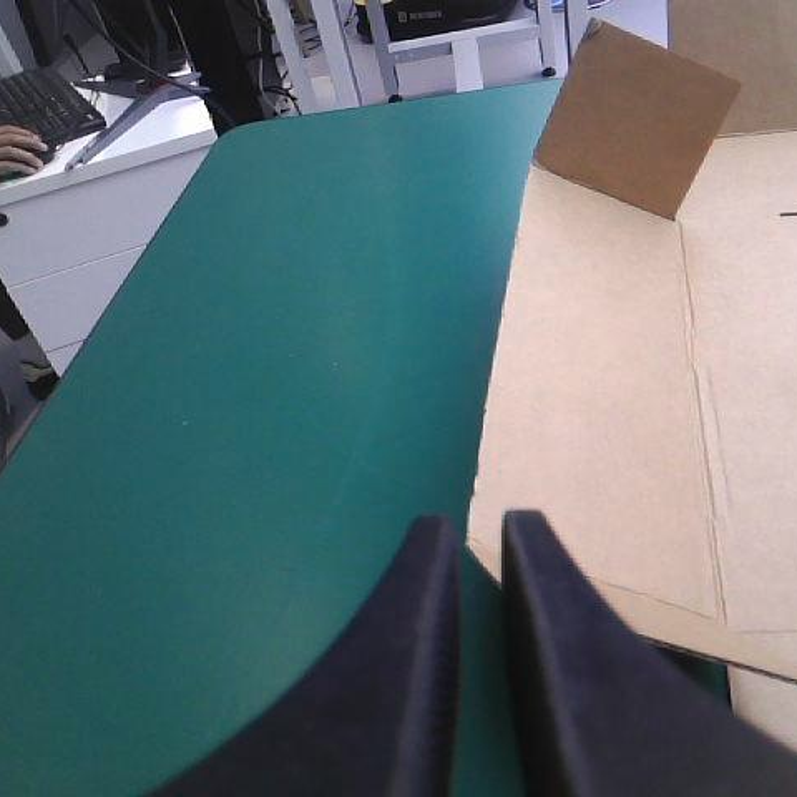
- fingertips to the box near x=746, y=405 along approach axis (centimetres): 24
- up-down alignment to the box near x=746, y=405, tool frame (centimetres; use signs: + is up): -8
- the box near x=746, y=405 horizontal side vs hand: right
